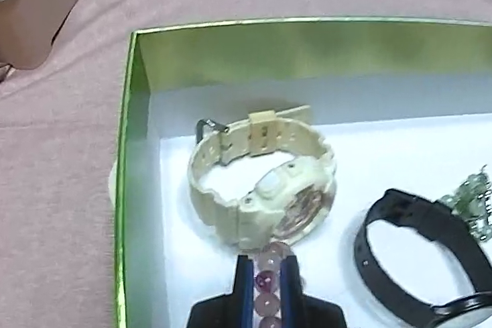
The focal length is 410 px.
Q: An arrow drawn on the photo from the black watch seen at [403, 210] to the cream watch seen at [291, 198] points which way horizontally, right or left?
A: Left
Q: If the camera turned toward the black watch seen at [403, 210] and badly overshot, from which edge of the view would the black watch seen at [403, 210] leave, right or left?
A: Left
